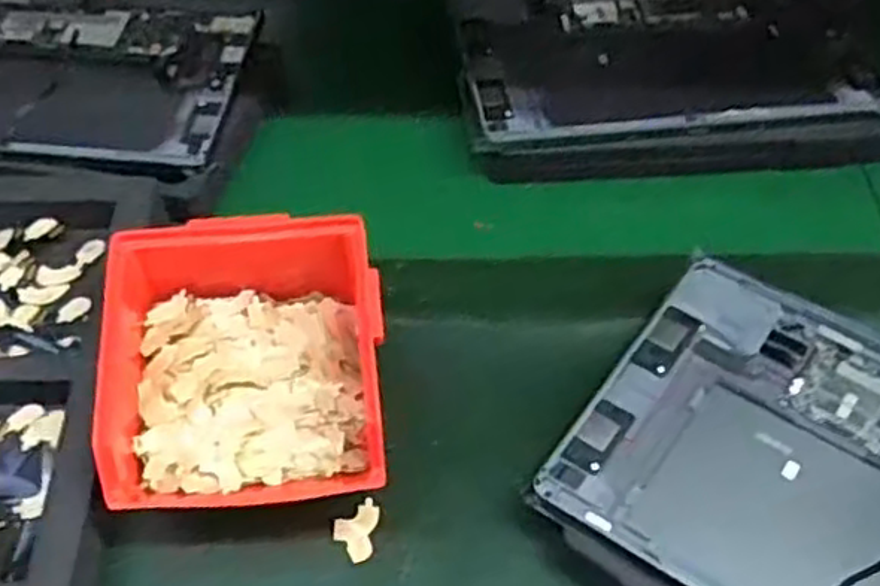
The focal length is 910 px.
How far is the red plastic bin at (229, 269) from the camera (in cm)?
42.9
